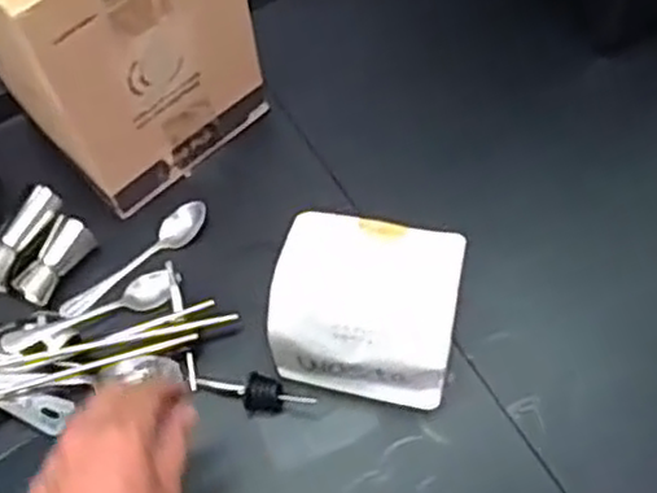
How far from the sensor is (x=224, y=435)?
25.65 inches

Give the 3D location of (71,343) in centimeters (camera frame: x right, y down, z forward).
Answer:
(-20.0, 7.5, 66.2)

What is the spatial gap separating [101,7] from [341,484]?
0.372 metres

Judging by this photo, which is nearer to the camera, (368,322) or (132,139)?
(368,322)

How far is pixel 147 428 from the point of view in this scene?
19.23 inches

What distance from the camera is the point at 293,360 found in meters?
0.622

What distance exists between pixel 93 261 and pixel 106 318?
7.4cm

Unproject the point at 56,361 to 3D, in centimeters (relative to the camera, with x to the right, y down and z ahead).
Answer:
(-20.9, 8.8, 65.2)

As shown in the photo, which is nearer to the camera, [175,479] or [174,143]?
[175,479]

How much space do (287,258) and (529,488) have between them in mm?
239

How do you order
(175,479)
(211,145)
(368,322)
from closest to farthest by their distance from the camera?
(175,479) < (368,322) < (211,145)

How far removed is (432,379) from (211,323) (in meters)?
0.173

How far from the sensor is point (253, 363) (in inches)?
26.12

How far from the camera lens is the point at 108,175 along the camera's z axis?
0.687 m

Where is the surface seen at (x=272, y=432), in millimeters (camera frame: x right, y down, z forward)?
(-42, 141, 649)

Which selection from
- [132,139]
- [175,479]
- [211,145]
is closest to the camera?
[175,479]

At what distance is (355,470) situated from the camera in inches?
24.62

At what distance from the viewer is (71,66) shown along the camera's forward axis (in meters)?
0.579

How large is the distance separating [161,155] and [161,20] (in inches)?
5.31

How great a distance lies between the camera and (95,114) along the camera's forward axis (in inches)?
24.72

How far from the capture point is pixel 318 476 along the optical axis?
62.7cm

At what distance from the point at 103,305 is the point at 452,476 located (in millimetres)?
307

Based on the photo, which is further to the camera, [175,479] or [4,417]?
[4,417]
